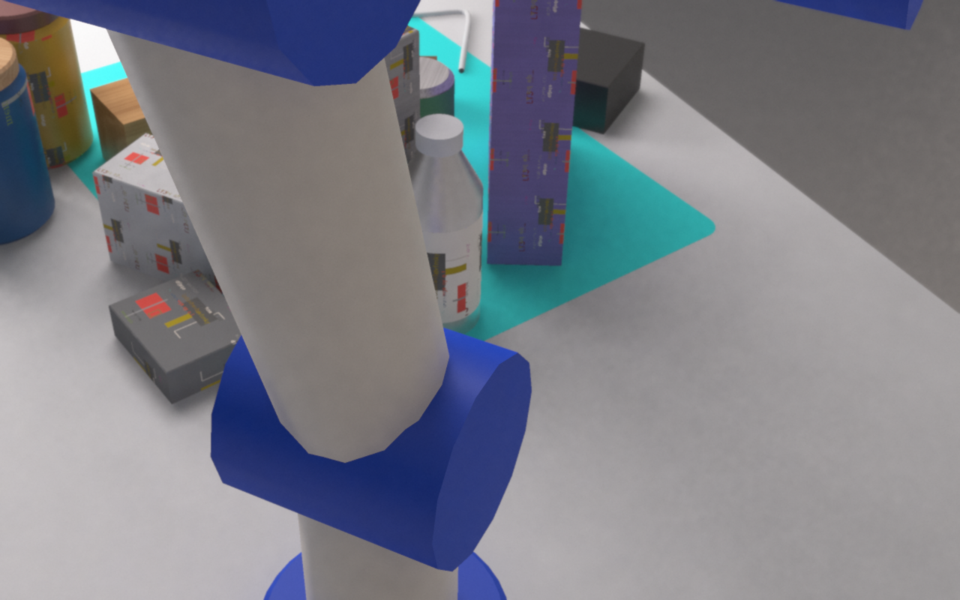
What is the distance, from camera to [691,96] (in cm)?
270.5

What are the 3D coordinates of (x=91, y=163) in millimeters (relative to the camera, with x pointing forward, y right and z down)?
(1041, -312, -110)

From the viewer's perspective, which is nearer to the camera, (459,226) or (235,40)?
(235,40)

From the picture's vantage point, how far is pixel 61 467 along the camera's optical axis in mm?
786

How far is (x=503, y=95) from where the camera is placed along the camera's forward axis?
2.817 ft

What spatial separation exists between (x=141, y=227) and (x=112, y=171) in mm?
43

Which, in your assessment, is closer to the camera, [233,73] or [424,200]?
[233,73]

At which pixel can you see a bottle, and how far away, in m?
(449, 218), 0.820 m

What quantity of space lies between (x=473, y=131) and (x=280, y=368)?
0.637 metres

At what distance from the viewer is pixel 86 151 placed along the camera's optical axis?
1053 mm

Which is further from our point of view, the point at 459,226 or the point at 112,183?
the point at 112,183

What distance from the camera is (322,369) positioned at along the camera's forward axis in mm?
471

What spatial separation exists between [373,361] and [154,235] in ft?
1.545

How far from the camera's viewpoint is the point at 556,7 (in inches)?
32.19

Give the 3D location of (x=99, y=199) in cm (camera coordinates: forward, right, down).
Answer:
(90.6, -26.6, -7.1)

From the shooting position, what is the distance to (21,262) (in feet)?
3.082

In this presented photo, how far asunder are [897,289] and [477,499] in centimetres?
49.0

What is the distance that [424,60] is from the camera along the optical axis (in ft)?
2.985
